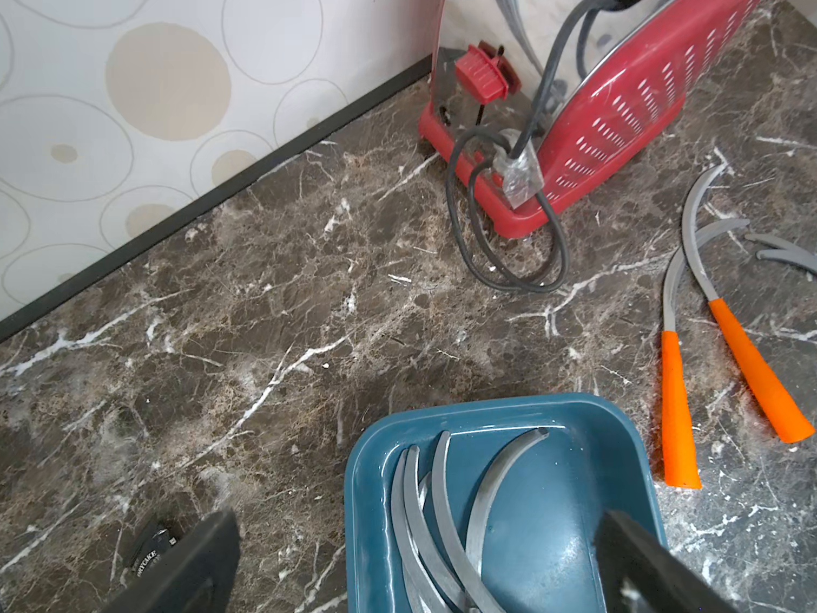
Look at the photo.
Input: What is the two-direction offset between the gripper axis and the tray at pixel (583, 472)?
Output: 6.4 inches right and 7.6 inches down
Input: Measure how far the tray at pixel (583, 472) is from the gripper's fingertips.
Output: about 12.5 inches
